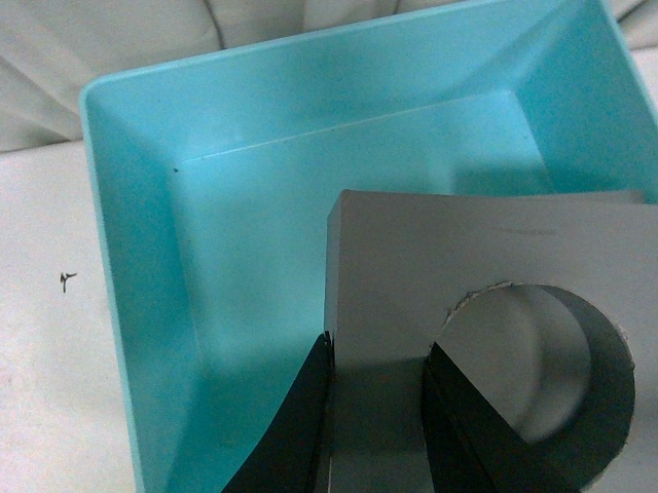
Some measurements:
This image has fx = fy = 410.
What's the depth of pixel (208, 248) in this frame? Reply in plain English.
Pixel (208, 248) sits 30 cm from the camera.

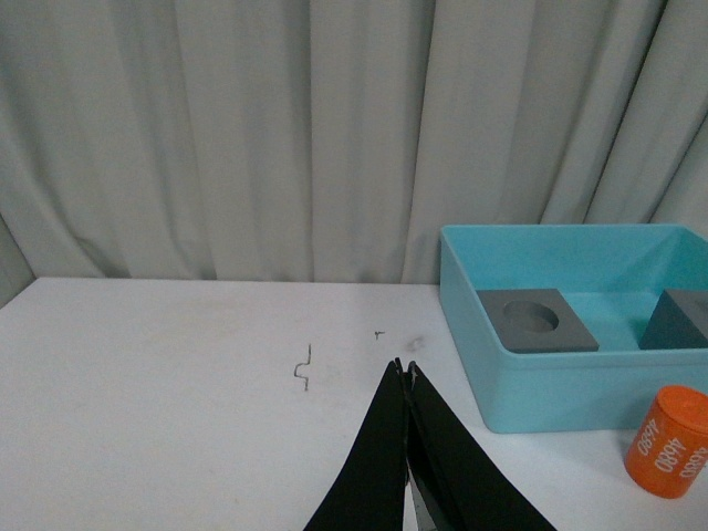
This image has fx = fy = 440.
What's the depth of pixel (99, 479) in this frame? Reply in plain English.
Pixel (99, 479) sits 36 cm from the camera.

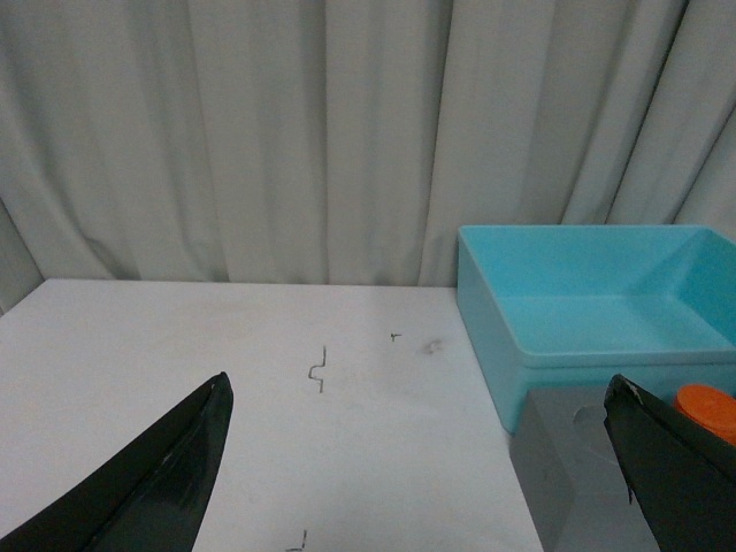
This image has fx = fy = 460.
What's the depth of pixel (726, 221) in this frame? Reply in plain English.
Pixel (726, 221) sits 55 cm from the camera.

